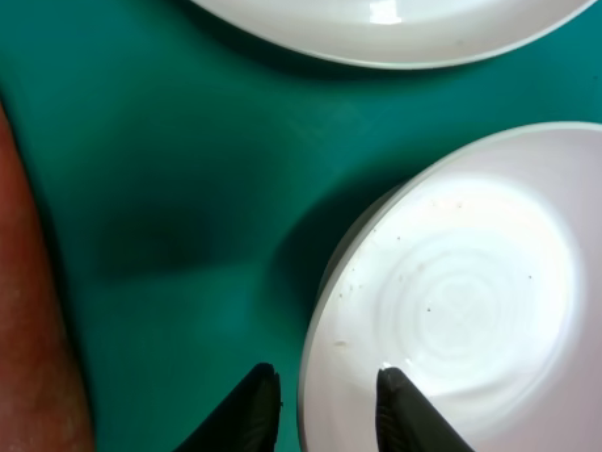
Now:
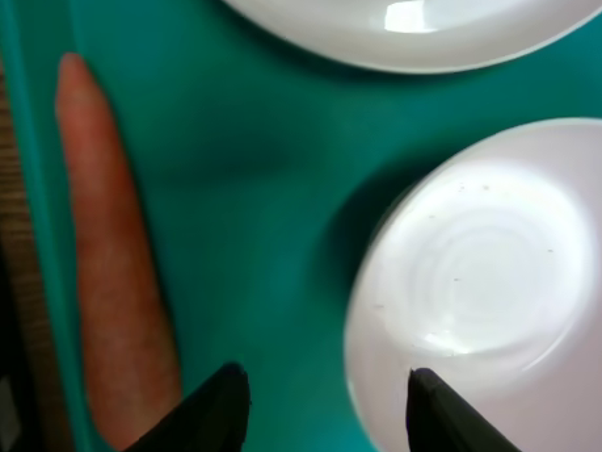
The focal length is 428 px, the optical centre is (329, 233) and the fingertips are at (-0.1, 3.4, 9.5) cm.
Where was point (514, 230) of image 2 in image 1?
[491, 252]
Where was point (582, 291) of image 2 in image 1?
[565, 319]
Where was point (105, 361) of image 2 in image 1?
out of view
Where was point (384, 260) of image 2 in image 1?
[348, 289]
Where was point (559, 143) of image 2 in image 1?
[544, 151]
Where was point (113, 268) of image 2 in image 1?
out of view
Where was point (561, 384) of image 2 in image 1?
[545, 427]
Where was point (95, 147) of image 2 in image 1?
out of view
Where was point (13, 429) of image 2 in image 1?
out of view
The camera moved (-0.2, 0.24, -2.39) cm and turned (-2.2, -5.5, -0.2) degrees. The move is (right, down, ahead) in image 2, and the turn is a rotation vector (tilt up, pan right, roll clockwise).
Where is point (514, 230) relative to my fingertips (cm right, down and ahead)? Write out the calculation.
In image 1: (491, 252)
Lens distortion: small
With the camera's turn undone = (491, 252) rotated by (2.2, 5.5, 0.2) degrees = (540, 237)
Disparity in x = 540 − 514 = 26 px
Pixels from centre = 540 − 329 = 211 px
Depth = (focal length × move right − pixels from centre × move ahead) / disparity = (428 × (-0.2) − 211 × (-2.39)) / 26 = (-85.6 − (-504.29)) / 26 = 418.69 / 26 = 16.1 cm
Right of the camera = (x − centre x) × depth / focal length = (514 − 329) × 16.1 / 428 = 7.0 cm
Down from the camera = (y − centre y) × depth / focal length = (230 − 233) × 16.1 / 428 = -0.1 cm
Offset = (right, down, depth) − fingertips = (7.0, -0.1, 16.1) − (-0.1, 3.4, 9.5) = (7.1, -3.5, 6.6) cm
Between the fingers? no
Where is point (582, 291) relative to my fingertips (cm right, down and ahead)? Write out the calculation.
In image 1: (565, 319)
Lens distortion: small
With the camera's turn undone = (565, 319) rotated by (2.2, 5.5, 0.2) degrees = (619, 308)
Disparity in x = 619 − 582 = 37 px
Pixels from centre = 619 − 329 = 290 px
Depth = (focal length × move right − pixels from centre × move ahead) / disparity = (428 × (-0.2) − 290 × (-2.39)) / 37 = (-85.6 − (-693.1)) / 37 = 607.5 / 37 = 16.4 cm
Right of the camera = (x − centre x) × depth / focal length = (582 − 329) × 16.4 / 428 = 9.7 cm
Down from the camera = (y − centre y) × depth / focal length = (291 − 233) × 16.4 / 428 = 2.2 cm
Offset = (right, down, depth) − fingertips = (9.7, 2.2, 16.4) − (-0.1, 3.4, 9.5) = (9.8, -1.2, 6.9) cm
Between the fingers? no
